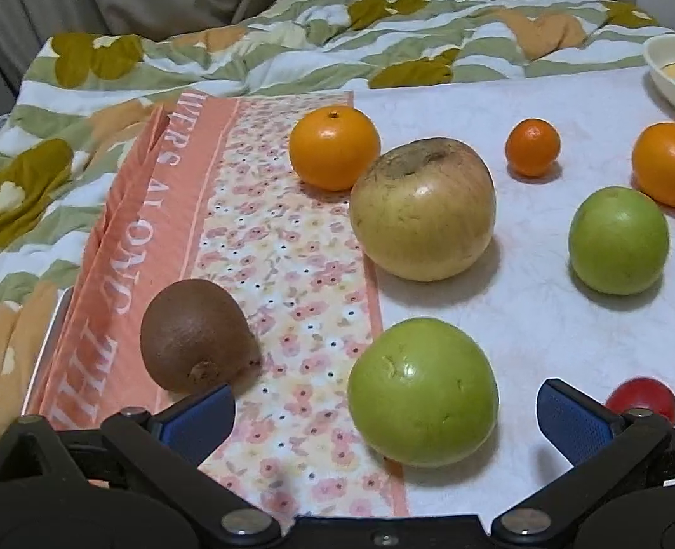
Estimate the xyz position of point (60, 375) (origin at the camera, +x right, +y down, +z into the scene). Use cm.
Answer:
(-13.9, 4.9, 20.4)

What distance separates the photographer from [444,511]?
0.16m

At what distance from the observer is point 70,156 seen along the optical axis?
819 millimetres

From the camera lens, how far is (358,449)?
0.620ft

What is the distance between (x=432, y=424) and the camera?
0.15m

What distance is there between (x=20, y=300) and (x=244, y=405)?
2.001 ft

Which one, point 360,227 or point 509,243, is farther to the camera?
point 509,243

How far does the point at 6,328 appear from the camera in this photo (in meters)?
0.58

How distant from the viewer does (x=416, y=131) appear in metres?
0.34

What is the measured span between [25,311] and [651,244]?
0.73 metres

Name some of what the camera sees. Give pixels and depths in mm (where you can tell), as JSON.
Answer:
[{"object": "kiwi", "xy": [193, 333], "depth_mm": 202}, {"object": "green apple", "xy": [423, 391], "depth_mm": 151}, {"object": "red tomato", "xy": [641, 397]}, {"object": "big yellow apple", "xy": [423, 209], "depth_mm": 200}, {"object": "green-striped quilt", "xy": [37, 153], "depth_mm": 802}]

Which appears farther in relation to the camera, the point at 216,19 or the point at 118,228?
the point at 216,19

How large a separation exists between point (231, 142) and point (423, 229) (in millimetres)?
241

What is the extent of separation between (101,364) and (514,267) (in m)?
0.23

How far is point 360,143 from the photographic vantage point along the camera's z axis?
0.933 feet

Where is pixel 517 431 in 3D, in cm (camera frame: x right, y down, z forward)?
(7.3, 6.5, 17.8)

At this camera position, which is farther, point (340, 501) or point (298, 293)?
point (298, 293)

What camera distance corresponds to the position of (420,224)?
0.20 meters
